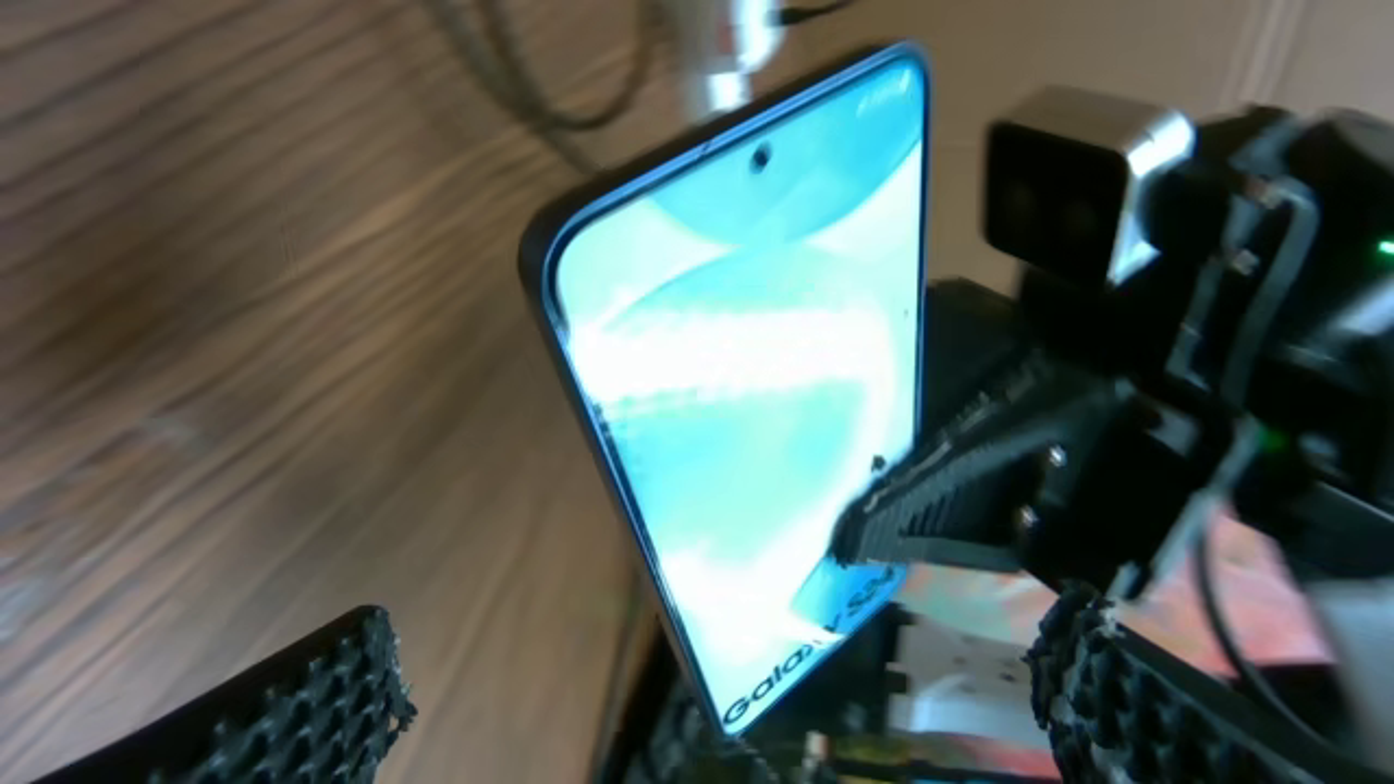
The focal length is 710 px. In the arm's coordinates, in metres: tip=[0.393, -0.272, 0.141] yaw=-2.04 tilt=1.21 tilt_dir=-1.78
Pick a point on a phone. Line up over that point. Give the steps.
Phone: at (724, 268)
Going straight down, the gripper lands at: (19, 490)
Offset right in the picture ~ 0.021 m
Offset up in the picture ~ 0.049 m
Picture right, in the arm's axes = (cos(yaw), sin(yaw)) = (cos(-2.04), sin(-2.04)) = (-0.452, -0.892)
Picture up, in the arm's axes = (-sin(yaw), cos(yaw)) = (0.892, -0.452)
Move = offset right * picture right + offset up * picture up = 0.021 * (-0.452, -0.892) + 0.049 * (0.892, -0.452) = (0.034, -0.041) m
Goal = tip + move = (0.393, -0.272) + (0.034, -0.041) = (0.427, -0.313) m
Length of the move = sqrt(0.034**2 + (-0.041)**2) = 0.053 m
Lined up before the move (within 0.02 m)? 0.053 >= 0.02, so no
